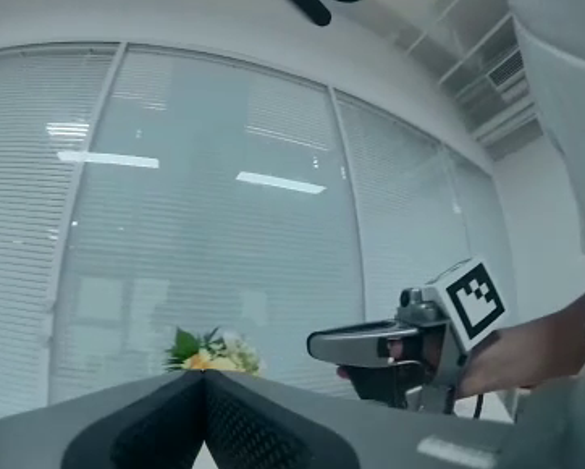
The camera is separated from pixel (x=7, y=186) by 43.5 centimeters.
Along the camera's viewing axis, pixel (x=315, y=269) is 91.4 centimeters out.
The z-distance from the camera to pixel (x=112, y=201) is 61.6 centimeters.
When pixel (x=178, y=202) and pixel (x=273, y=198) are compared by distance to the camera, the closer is pixel (x=178, y=202).
